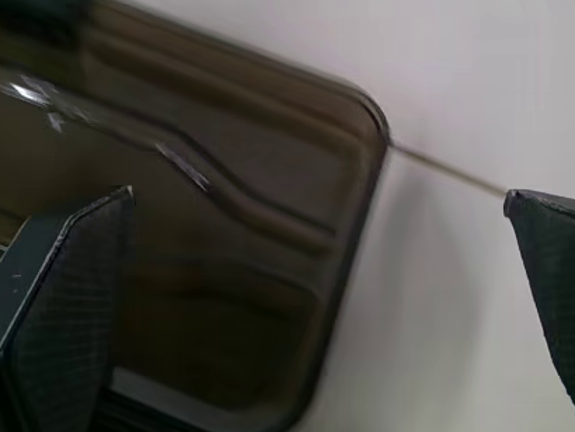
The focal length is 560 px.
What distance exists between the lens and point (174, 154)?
13.5cm

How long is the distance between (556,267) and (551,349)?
13mm

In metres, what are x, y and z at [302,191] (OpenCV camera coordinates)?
(0.003, -0.006, 0.135)

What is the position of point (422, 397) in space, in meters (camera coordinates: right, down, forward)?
(0.026, 0.036, 0.114)

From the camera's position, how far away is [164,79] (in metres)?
0.141

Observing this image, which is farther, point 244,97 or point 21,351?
point 244,97

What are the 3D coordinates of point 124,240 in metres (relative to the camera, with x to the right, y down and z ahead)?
(-0.028, 0.004, 0.094)

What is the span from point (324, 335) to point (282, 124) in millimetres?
54

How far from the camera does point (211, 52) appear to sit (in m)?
0.144

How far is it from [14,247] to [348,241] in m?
0.079

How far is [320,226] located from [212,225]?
0.083 ft

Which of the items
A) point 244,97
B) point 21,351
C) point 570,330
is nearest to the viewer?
point 21,351

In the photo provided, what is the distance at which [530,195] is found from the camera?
0.097 m

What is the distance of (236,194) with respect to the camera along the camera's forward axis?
0.132m

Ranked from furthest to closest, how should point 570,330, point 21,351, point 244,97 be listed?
point 244,97 > point 570,330 > point 21,351

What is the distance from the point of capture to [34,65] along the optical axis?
0.449 feet

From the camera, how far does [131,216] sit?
0.319 ft

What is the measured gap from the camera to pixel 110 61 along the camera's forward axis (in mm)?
140

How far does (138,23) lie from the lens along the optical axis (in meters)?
0.143

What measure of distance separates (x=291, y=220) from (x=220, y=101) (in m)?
0.037

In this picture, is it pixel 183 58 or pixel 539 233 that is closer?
pixel 539 233

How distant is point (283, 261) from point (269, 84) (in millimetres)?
48
